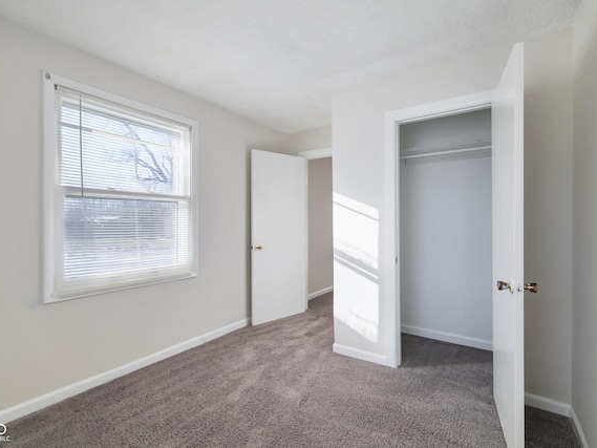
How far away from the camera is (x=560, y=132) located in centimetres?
187

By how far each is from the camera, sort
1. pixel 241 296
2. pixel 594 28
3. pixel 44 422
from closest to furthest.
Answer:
pixel 594 28 → pixel 44 422 → pixel 241 296

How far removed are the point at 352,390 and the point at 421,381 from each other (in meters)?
0.57

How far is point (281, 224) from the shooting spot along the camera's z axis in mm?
3888

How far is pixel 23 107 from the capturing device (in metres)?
1.98

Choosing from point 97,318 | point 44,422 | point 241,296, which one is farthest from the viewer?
point 241,296

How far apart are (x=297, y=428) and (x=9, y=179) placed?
2359 millimetres

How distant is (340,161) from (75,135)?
2.11 meters

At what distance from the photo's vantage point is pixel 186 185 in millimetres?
2986

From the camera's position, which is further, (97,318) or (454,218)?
(454,218)

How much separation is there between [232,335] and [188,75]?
2626mm

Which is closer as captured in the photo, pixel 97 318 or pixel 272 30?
pixel 272 30

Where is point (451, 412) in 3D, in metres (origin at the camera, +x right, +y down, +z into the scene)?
(0.99, 1.22, 1.90)

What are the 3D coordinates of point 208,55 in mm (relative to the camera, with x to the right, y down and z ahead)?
(-675, -1266, 2256)

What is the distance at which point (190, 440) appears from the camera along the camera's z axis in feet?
5.65

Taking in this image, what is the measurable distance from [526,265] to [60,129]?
3379mm

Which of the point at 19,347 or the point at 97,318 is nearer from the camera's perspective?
the point at 19,347

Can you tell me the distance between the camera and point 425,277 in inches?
126

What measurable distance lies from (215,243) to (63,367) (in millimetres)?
1574

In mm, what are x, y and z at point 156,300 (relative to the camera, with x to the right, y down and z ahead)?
(-1285, 697, 2747)

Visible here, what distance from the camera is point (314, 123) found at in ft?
12.6

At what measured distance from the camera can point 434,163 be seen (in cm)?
309

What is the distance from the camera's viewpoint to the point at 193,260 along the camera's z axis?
10.0ft
